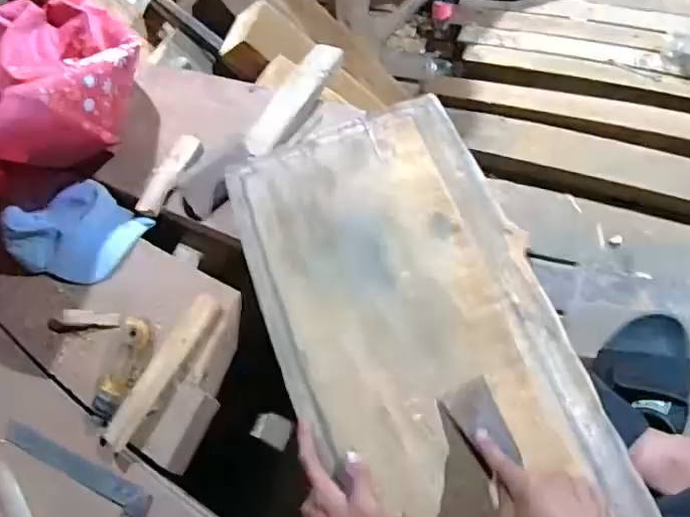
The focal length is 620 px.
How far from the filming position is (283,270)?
0.662 metres

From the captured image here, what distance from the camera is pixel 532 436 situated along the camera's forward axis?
1.795 feet

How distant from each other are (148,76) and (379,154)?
20.92 inches

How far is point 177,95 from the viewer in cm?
92.6

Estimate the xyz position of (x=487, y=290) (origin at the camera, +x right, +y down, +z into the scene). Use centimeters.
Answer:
(14.4, 3.3, 61.6)

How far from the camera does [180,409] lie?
25.11 inches

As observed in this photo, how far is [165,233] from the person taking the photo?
0.821 metres

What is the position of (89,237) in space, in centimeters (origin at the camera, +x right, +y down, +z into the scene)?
(-35.1, -2.4, 79.1)

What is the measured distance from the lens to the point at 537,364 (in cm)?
57.7

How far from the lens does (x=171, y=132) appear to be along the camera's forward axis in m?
0.879

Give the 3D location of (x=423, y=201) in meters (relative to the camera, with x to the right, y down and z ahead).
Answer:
(0.085, -0.062, 0.662)

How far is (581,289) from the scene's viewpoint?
1.353 meters

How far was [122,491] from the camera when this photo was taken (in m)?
0.617

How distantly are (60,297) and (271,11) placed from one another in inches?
28.34
